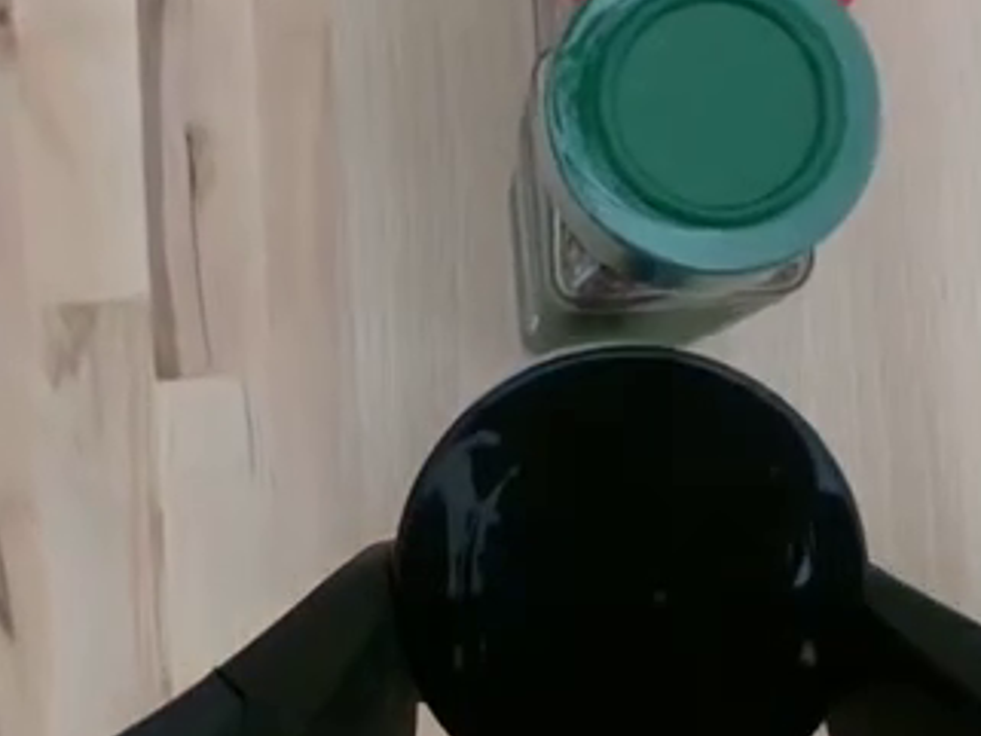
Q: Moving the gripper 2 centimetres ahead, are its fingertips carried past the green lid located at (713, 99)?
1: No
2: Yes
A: 1
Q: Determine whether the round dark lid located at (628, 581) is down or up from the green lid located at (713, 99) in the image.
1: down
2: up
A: 1
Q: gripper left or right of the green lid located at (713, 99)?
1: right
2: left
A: 2
